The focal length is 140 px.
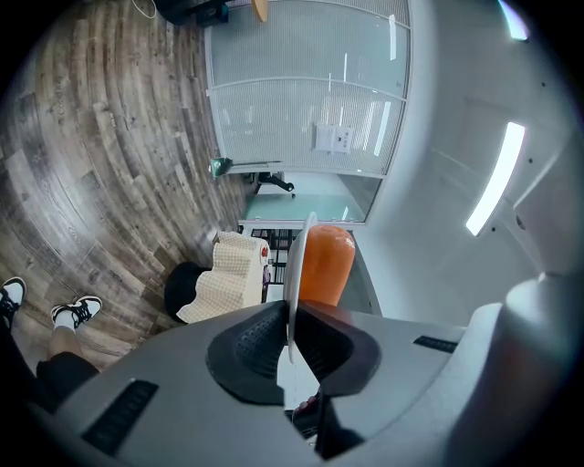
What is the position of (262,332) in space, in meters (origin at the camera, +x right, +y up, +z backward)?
(-0.018, -0.063, -0.075)

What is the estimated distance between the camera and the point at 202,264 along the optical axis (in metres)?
1.256

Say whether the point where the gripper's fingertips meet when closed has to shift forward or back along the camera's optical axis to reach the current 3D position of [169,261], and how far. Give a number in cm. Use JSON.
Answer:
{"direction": "forward", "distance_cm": 71.5}

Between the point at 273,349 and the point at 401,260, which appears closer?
the point at 273,349

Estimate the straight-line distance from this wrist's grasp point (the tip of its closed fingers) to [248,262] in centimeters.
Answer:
64.4

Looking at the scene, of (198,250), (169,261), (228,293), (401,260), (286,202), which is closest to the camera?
(228,293)

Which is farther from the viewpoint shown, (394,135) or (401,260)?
(401,260)

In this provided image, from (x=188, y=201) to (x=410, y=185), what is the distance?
290.6cm

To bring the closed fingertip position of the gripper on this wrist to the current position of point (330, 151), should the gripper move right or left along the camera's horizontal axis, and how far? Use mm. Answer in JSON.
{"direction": "right", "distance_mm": 493}

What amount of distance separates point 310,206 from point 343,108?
168.8cm

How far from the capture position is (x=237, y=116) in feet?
4.055

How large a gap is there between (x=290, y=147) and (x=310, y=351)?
182.9 centimetres

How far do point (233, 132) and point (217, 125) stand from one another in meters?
0.208

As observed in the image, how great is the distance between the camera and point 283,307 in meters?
0.098

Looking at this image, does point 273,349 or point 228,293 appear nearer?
point 273,349

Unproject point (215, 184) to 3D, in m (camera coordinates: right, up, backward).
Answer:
(-0.907, 0.585, -1.506)

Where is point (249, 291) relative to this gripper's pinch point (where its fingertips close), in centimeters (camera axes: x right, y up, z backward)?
(-21.9, -24.9, -55.2)

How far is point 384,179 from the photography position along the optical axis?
1.713 metres

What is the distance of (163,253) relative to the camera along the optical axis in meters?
0.777

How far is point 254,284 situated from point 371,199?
7.133 ft

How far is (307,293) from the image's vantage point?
0.108 m

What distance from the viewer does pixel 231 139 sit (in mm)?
1414

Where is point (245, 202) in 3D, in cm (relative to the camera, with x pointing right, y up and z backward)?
(-89.6, 59.9, -265.7)

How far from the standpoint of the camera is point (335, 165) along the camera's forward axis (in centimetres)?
166.8

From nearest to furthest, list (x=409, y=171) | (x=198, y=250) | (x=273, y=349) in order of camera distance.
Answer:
(x=273, y=349) → (x=198, y=250) → (x=409, y=171)

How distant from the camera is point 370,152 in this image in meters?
1.507

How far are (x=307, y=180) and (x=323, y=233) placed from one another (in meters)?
3.514
